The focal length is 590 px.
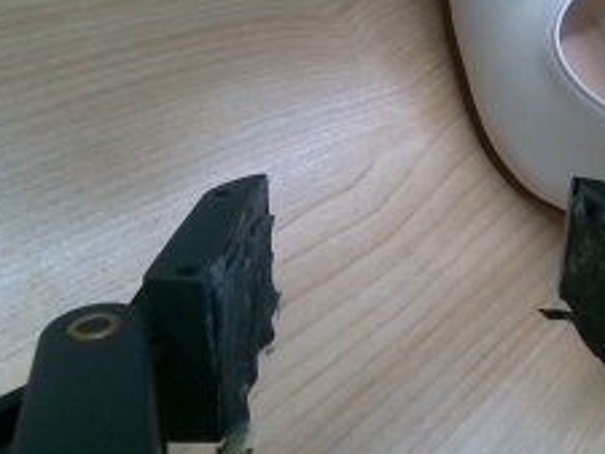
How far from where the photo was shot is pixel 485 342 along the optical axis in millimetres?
172

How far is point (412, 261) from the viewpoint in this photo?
6.72 inches

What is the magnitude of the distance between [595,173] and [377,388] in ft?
0.290

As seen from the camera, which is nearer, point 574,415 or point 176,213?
point 176,213

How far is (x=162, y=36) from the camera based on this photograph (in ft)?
0.533

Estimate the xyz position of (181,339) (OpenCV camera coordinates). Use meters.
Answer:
(-0.015, 0.014, 0.074)

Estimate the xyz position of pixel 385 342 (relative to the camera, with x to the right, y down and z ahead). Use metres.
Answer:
(0.023, 0.032, 0.160)

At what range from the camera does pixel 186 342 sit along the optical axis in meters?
0.074

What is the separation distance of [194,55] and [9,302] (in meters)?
0.079

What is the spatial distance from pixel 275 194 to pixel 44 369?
10.1 cm

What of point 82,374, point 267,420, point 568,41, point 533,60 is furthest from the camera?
point 568,41

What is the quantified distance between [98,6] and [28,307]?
0.080 meters

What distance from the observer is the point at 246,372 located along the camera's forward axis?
0.086m

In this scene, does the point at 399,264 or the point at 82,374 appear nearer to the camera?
the point at 82,374

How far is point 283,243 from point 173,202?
0.030 meters

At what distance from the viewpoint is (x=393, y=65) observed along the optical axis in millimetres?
189

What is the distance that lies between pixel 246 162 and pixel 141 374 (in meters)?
0.102

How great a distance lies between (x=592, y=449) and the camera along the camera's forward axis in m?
0.175

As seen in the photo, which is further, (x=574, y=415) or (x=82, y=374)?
(x=574, y=415)

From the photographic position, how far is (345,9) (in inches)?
7.43

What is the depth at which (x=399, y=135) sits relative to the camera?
18.2 cm

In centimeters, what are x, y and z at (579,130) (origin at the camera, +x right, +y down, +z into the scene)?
(8.1, -2.8, 16.2)

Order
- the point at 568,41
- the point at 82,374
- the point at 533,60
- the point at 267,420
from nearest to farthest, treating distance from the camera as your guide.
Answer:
the point at 82,374
the point at 267,420
the point at 533,60
the point at 568,41
